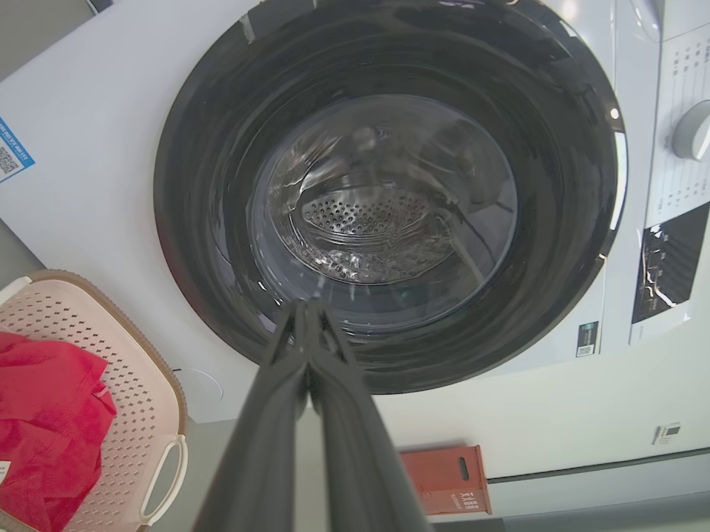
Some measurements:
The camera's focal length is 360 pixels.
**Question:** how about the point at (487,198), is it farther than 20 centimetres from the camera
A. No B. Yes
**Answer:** B

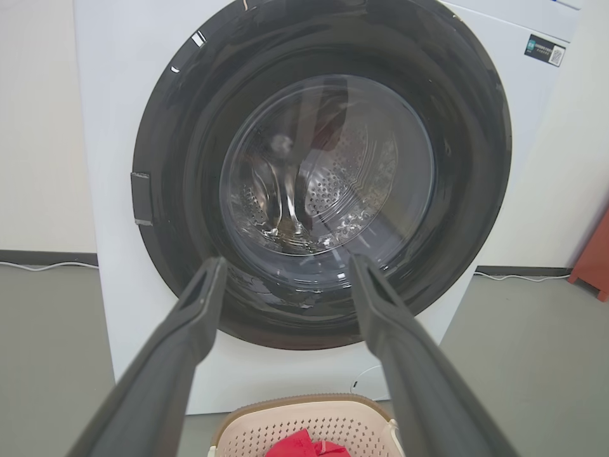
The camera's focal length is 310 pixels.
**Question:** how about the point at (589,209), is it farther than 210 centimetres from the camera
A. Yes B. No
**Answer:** B

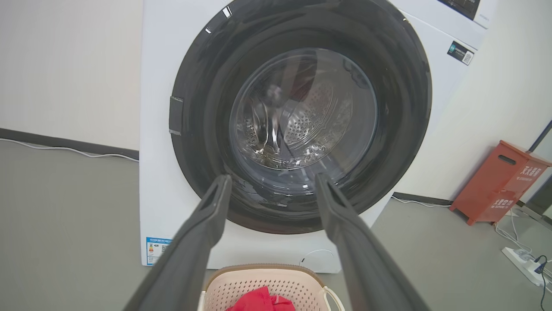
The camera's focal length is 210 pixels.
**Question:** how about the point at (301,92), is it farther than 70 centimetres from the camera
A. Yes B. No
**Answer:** B

